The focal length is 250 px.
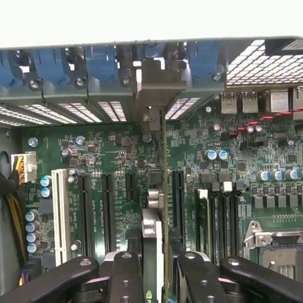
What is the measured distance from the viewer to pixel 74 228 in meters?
0.215

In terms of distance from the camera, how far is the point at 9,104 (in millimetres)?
117

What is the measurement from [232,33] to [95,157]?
16.8cm

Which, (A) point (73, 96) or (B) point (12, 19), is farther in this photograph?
(A) point (73, 96)

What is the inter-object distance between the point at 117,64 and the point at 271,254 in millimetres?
212

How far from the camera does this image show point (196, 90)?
0.114 metres

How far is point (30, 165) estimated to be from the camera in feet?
0.651

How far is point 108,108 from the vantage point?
0.145 meters

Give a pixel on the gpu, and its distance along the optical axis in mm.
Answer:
[153,233], 137 mm

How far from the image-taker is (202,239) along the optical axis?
219mm

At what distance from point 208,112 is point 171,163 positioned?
5.4 centimetres

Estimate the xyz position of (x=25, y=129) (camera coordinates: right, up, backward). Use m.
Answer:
(-0.112, 0.019, -0.214)

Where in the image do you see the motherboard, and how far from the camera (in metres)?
[242, 158], 0.224 metres

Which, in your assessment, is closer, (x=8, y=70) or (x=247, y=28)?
(x=247, y=28)

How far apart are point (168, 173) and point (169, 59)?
0.125 metres

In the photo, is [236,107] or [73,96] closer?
[73,96]

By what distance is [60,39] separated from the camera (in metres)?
0.069

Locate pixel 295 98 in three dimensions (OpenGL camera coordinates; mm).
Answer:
(112, 41, -197)

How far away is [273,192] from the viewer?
0.225 meters
